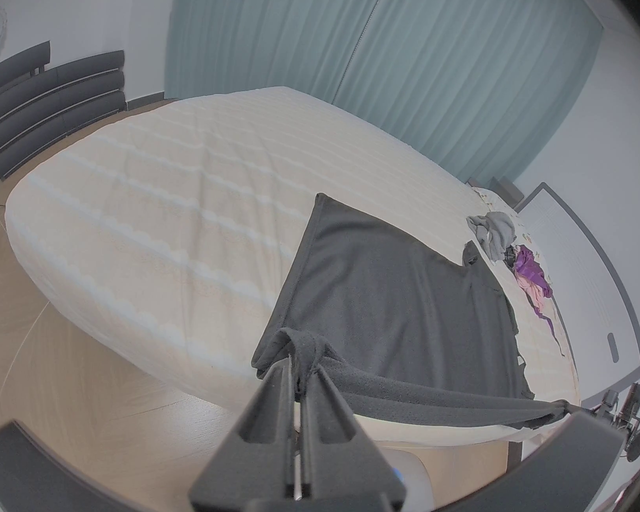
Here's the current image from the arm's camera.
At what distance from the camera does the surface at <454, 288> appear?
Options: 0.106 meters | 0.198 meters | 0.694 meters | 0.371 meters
0.371 meters
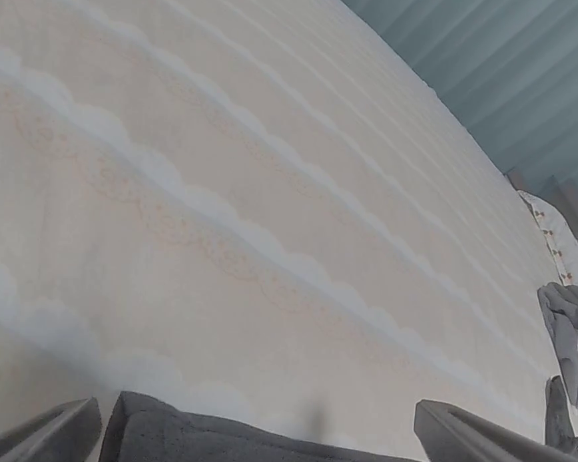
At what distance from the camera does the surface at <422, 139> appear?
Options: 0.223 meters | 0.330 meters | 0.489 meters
0.489 meters
